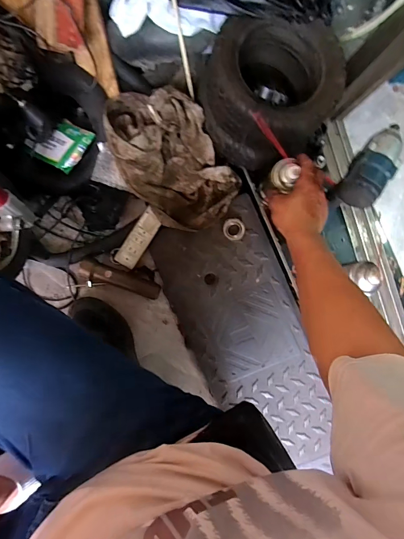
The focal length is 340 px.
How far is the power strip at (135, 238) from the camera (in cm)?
75.7
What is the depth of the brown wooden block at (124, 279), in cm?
75.1
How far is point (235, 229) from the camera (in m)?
0.76
